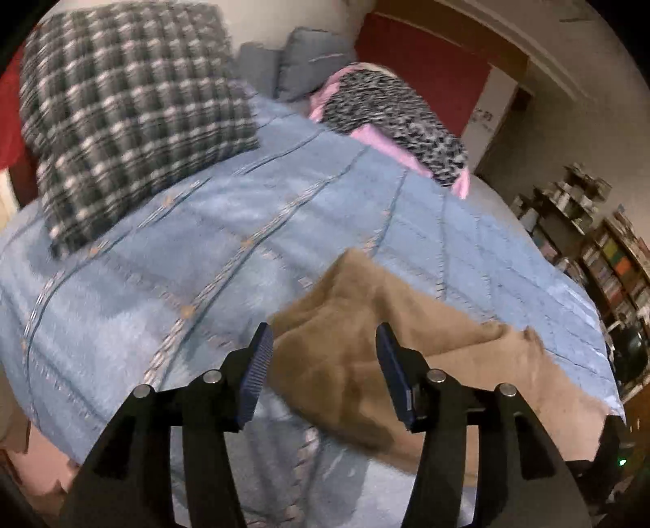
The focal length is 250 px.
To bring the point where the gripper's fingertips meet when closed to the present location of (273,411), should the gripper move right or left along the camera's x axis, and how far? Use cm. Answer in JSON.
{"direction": "left", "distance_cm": 3.5}

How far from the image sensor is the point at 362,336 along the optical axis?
193 millimetres

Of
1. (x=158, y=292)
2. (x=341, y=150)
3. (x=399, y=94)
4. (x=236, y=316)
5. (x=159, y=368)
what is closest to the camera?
(x=159, y=368)

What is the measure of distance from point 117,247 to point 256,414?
20.2 centimetres

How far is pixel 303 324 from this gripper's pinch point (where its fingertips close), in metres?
0.058

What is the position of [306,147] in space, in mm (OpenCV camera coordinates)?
(-38, -287, 553)

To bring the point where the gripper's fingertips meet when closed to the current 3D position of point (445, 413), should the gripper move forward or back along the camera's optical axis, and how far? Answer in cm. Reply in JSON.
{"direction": "back", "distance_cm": 7.4}

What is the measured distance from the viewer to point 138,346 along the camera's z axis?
0.134 meters

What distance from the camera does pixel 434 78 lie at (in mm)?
2372

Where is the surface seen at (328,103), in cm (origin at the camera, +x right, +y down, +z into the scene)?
(3.1, -83.1, 107.6)

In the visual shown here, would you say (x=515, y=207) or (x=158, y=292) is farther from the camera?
(x=515, y=207)

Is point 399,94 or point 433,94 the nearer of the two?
point 399,94

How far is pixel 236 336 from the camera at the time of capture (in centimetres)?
19.2

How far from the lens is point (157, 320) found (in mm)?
153

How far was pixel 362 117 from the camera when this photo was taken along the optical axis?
921 millimetres

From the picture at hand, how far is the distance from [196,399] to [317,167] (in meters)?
0.500

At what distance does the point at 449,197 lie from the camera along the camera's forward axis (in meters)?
0.643

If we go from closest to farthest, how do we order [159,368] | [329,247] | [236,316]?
[159,368] < [236,316] < [329,247]

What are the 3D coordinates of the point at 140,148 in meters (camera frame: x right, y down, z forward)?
(-0.217, -0.140, 0.214)

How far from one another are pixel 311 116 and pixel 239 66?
441 millimetres

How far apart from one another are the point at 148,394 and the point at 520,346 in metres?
0.408

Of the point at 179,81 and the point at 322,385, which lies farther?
the point at 179,81

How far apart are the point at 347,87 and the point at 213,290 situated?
141.7cm

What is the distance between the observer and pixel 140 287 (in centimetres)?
16.6

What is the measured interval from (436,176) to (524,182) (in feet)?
11.948

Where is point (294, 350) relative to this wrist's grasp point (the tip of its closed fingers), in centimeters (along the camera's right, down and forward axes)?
(-2.0, 2.5, 3.9)

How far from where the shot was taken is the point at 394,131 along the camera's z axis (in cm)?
91.0
